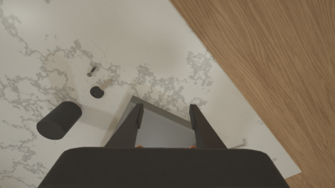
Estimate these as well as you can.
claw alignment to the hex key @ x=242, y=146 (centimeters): 16 to the right and 16 down
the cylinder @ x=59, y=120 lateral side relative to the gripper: left
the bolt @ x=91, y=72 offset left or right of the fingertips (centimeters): 12 to the left
